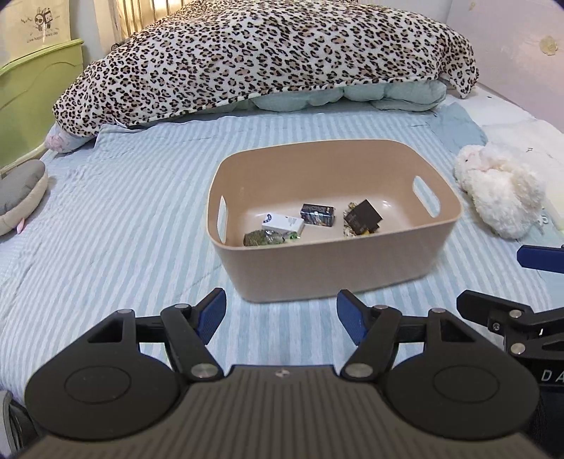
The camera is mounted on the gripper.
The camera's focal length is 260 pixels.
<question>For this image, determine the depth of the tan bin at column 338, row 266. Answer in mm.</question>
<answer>Roughly 263 mm</answer>
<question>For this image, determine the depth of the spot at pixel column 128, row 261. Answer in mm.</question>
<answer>Roughly 368 mm</answer>
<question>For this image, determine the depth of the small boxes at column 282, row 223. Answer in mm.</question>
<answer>Roughly 402 mm</answer>
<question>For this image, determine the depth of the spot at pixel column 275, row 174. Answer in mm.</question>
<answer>Roughly 403 mm</answer>
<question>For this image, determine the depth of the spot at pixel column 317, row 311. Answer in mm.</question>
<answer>Roughly 305 mm</answer>
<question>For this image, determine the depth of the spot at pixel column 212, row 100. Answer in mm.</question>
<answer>Roughly 707 mm</answer>
